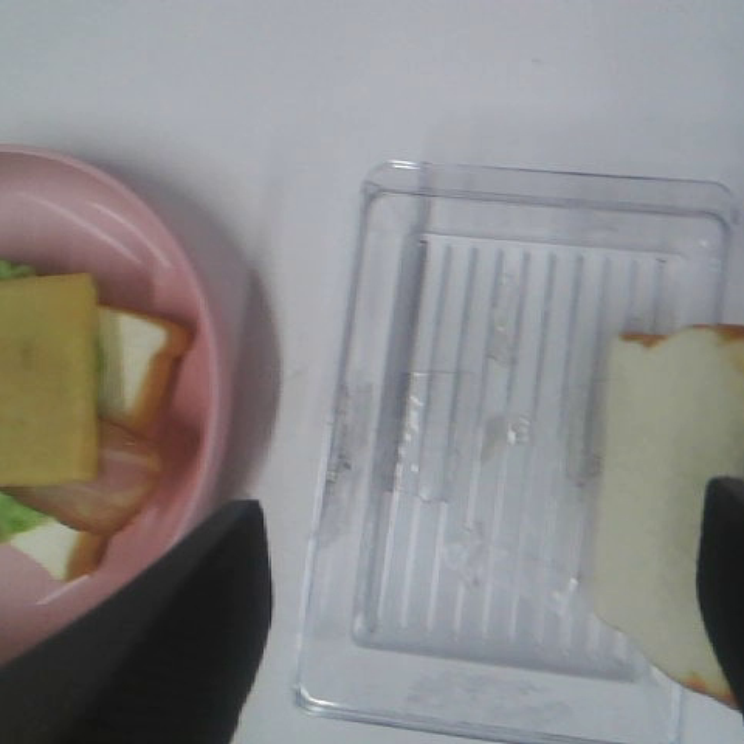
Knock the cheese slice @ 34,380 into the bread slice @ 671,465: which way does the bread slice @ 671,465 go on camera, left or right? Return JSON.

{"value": "right"}

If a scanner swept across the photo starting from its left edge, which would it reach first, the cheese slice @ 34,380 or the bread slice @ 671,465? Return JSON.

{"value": "the cheese slice"}

